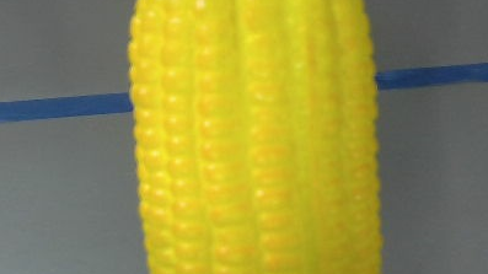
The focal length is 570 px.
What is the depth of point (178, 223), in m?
0.109
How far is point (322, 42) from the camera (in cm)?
10.6
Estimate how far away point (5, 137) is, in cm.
28.3
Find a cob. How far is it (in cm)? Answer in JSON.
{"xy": [252, 50], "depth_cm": 10.4}
